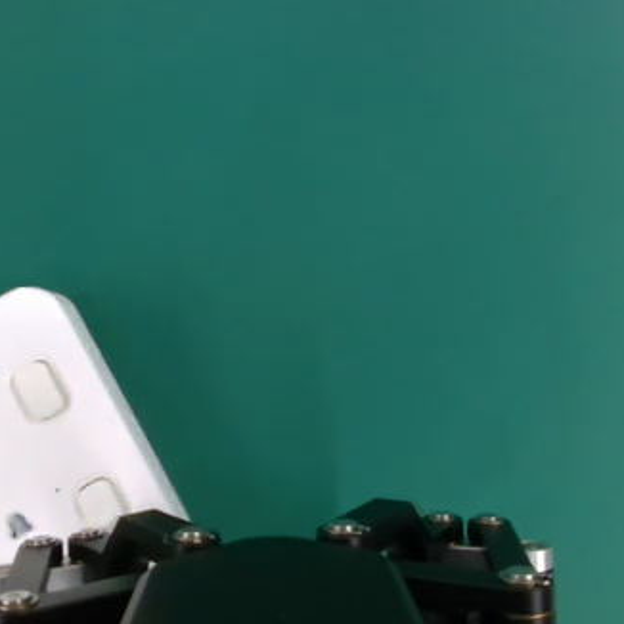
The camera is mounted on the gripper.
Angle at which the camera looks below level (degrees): 84
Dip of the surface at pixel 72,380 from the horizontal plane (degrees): 1
